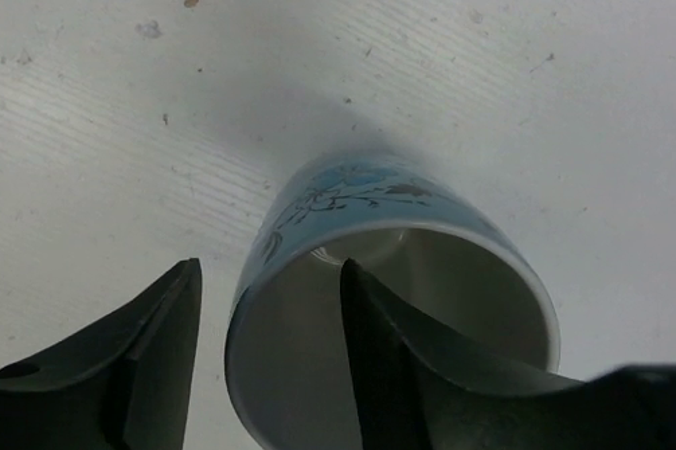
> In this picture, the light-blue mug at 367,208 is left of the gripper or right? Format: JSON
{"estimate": "right"}
